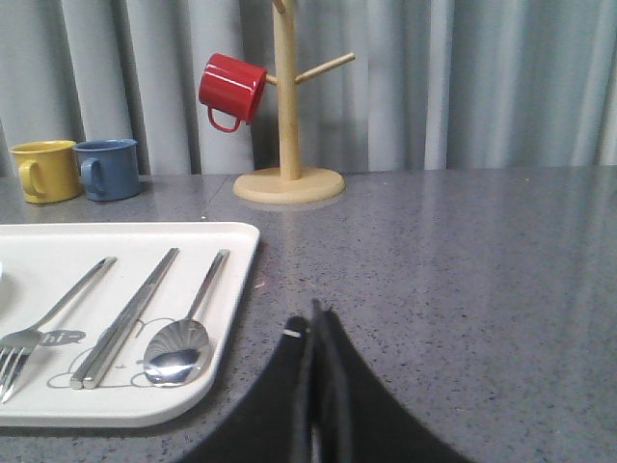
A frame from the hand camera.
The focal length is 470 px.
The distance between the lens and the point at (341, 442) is 6.5 cm.
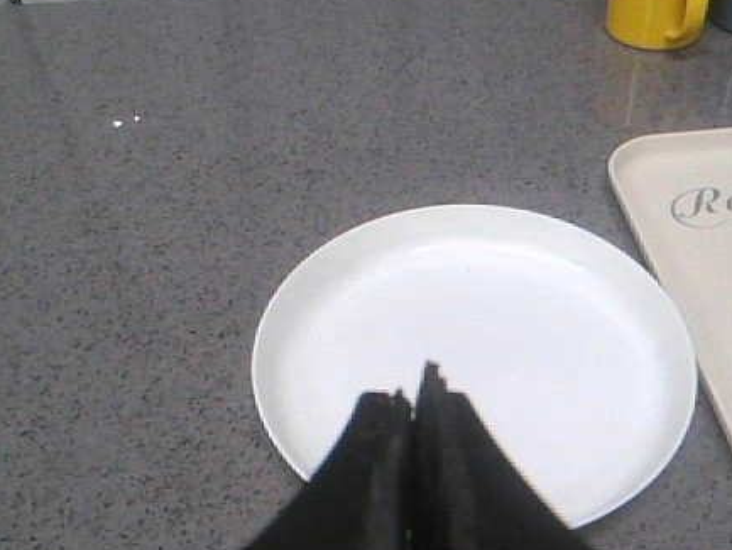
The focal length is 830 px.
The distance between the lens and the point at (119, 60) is 59.6 cm.
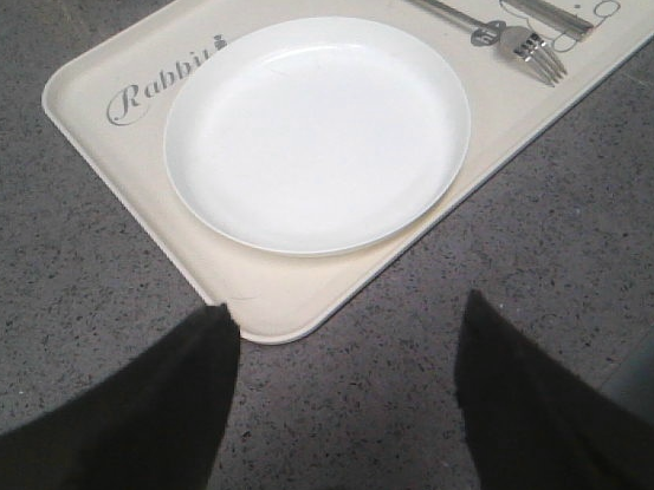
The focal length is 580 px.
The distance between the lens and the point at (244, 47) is 38.8 cm.
